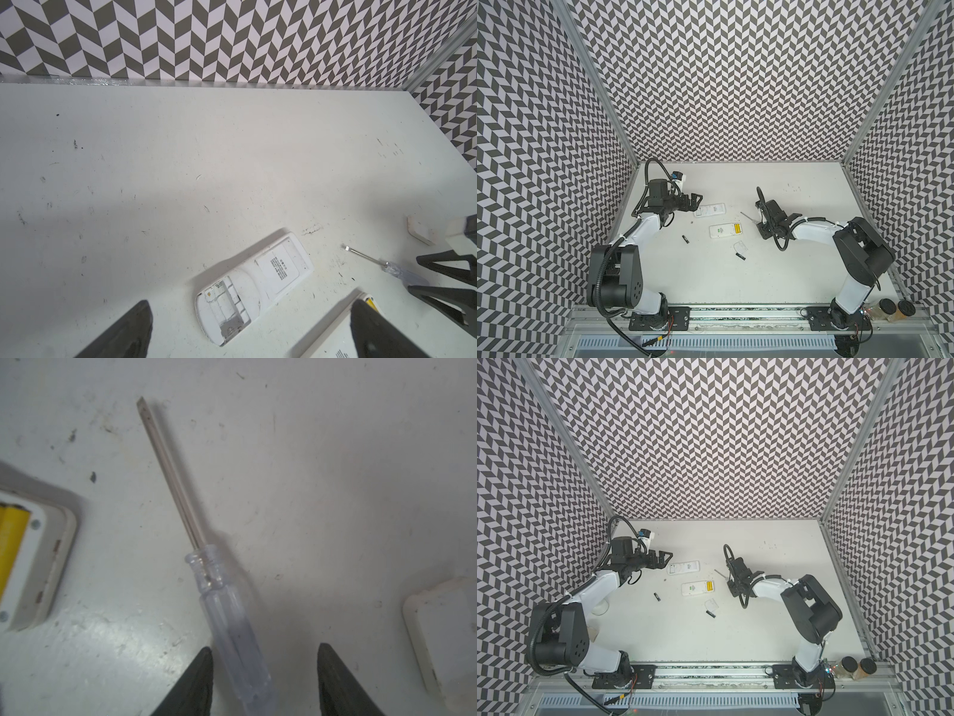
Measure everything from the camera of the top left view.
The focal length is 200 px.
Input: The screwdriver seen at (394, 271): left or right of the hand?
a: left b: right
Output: b
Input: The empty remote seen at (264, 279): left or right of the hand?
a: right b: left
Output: a
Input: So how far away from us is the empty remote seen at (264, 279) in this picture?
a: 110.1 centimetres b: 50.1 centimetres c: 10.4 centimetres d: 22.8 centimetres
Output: d
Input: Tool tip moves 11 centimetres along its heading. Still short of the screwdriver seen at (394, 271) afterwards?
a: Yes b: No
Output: a
